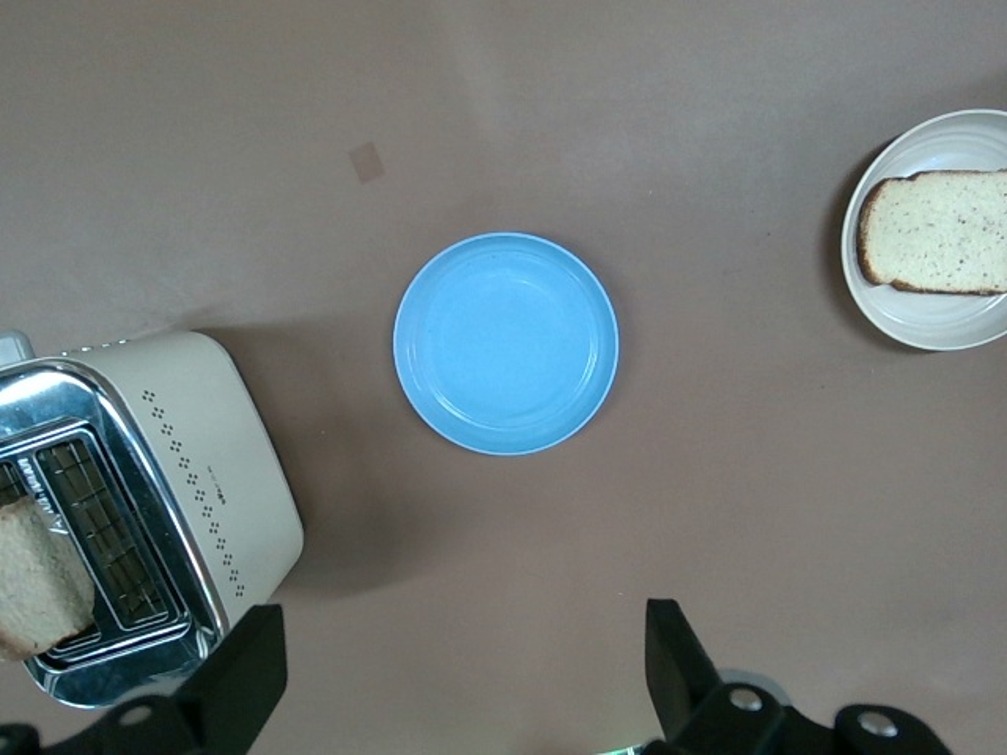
Edge to edge, the blue plate spans 20.1 cm.
The z-distance from the camera to the blue plate is 55.2 cm.
The toaster appears at a camera distance of 44.4 cm.
